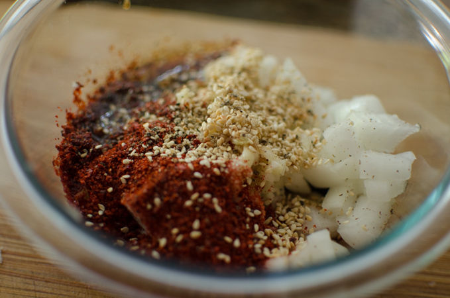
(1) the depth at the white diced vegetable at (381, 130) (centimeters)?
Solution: 13.8 centimeters
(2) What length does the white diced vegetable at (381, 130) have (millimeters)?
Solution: 19 millimeters
